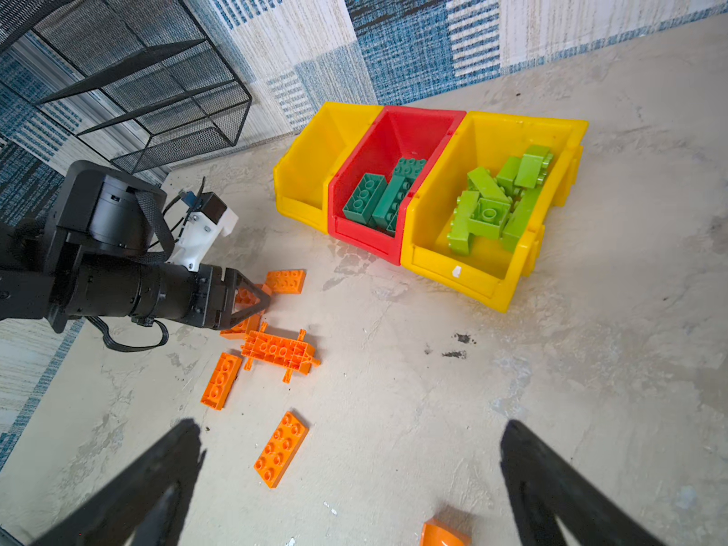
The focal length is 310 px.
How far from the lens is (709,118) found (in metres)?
0.335

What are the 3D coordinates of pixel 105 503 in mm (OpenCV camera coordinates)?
(-54, 45, 62)

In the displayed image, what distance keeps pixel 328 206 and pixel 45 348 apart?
68.5cm

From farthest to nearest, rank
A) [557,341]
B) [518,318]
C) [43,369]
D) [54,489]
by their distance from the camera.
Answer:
[43,369], [54,489], [518,318], [557,341]

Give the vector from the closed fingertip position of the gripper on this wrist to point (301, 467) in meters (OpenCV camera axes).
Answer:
(-0.061, 0.142, 0.229)

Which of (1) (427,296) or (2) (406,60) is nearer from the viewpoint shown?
(1) (427,296)

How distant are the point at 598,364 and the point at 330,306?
28.0cm

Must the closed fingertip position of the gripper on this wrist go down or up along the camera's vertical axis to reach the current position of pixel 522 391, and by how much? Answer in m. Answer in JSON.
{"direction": "down", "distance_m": 0.050}

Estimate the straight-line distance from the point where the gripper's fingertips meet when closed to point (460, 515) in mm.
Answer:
231

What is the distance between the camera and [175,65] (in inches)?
22.67

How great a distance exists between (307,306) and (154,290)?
0.181m

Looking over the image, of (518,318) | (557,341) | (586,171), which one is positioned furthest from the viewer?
(586,171)

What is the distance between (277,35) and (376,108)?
24.4cm

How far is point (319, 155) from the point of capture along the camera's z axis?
1.664 feet

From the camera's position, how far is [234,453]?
0.357m

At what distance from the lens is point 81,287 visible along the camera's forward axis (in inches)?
9.58

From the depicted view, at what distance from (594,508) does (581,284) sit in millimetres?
293

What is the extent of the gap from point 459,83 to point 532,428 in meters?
0.503

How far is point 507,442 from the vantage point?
0.094m

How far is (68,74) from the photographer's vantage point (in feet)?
2.012

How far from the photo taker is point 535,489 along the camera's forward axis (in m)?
0.081

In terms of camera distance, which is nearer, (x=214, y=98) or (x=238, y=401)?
(x=238, y=401)

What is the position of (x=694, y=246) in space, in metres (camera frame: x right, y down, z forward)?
(0.294, -0.022, 0.288)

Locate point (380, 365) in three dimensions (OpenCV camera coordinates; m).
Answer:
(0.017, 0.096, 0.343)

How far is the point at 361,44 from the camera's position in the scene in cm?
50.6

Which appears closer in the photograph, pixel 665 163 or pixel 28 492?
pixel 665 163

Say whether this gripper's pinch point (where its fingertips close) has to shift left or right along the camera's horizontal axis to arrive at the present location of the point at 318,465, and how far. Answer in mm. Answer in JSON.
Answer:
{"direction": "left", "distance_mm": 43}
